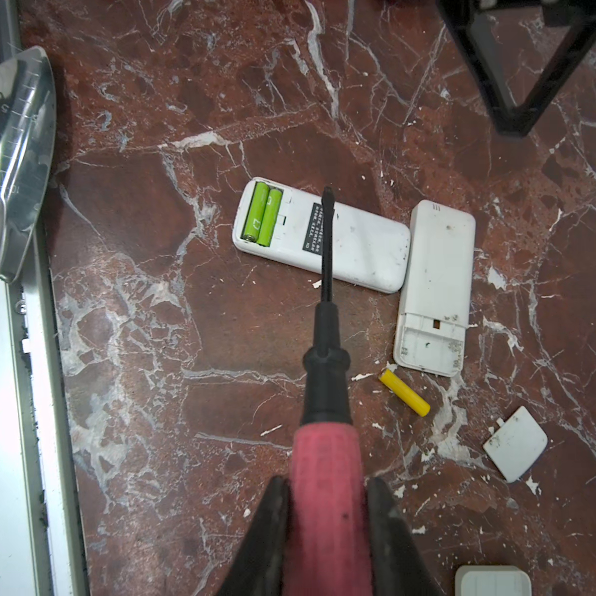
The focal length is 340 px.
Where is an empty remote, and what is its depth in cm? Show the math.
Location: (436, 268)
Edges: (426, 372), (448, 207)
Span in the image = √((448 - 426)² + (372 - 207)²) = 166 px
Physical span ≈ 12.8 cm
Distance = focal length · physical span / span in the image = 340 · 12.8 / 166 = 26.2 cm
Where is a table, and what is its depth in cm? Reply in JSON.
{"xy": [582, 259], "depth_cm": 31.7}
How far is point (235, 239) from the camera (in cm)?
24.5
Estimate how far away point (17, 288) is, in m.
0.22
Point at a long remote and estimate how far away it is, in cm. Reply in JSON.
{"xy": [354, 252], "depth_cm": 25.5}
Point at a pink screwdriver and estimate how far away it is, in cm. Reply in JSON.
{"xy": [326, 460], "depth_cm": 8.4}
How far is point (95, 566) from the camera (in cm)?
20.2
